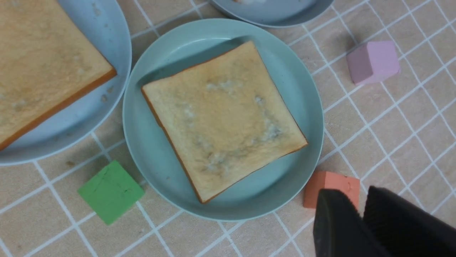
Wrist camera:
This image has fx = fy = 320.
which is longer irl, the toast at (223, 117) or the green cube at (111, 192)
The toast

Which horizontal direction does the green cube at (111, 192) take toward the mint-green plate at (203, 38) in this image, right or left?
Right

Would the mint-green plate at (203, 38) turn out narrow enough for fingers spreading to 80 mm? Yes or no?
No

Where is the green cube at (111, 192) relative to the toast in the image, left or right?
Left

